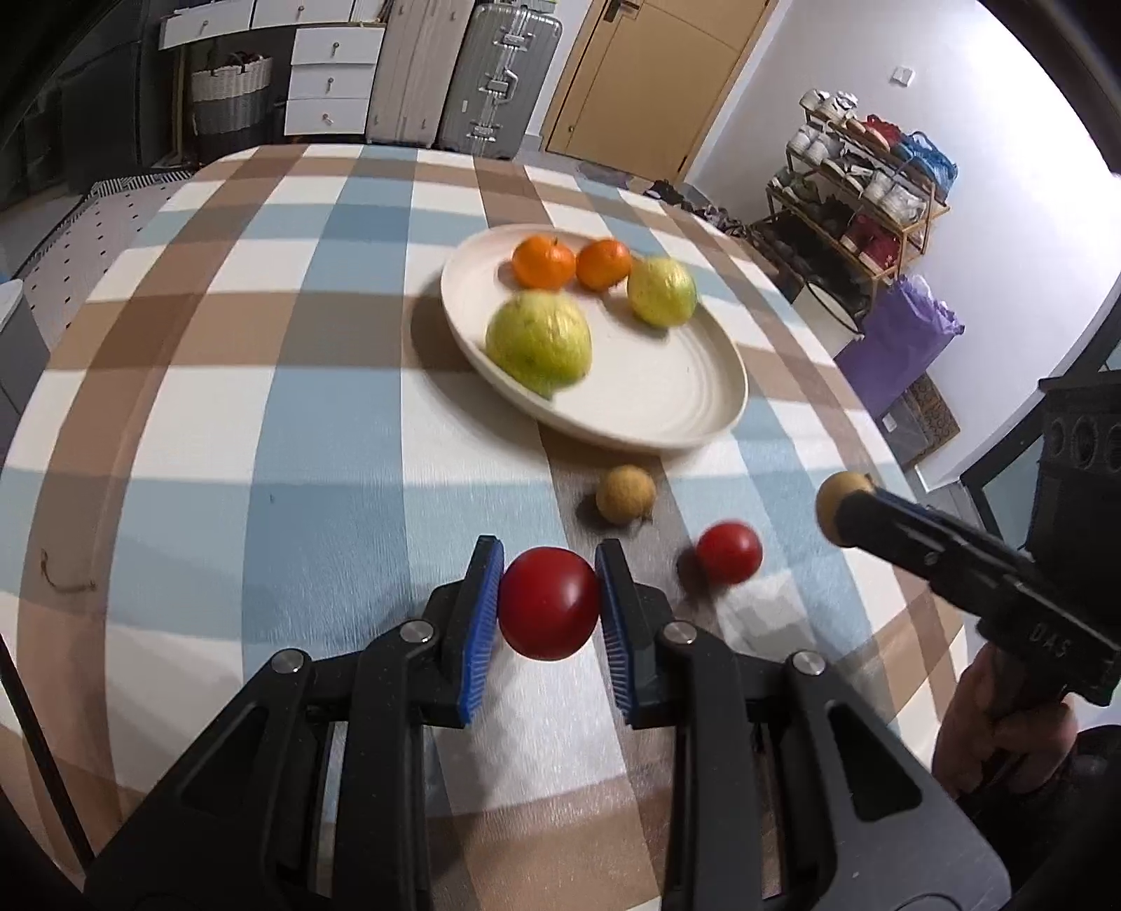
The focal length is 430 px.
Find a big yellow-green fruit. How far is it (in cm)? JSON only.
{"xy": [538, 343], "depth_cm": 17.9}
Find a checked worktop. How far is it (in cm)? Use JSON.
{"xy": [211, 435], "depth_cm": 14.4}
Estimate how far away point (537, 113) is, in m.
1.738
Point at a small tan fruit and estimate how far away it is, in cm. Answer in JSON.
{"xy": [626, 495], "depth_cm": 17.4}
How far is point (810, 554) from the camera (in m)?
0.220
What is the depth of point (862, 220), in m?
1.061
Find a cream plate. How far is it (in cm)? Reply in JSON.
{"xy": [701, 414], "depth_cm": 24.9}
